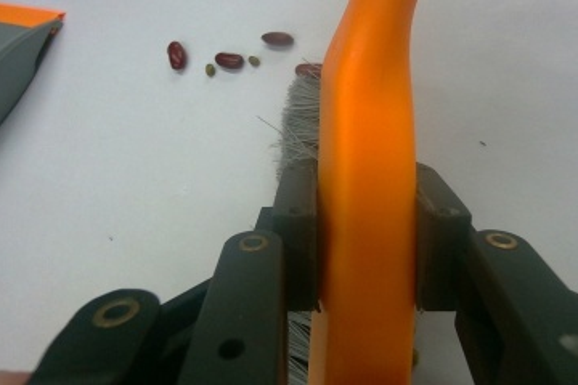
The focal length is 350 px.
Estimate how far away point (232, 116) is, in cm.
16.1
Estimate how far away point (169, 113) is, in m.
0.17
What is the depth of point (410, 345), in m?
0.08
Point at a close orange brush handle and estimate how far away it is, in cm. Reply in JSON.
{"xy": [362, 324], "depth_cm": 7.7}
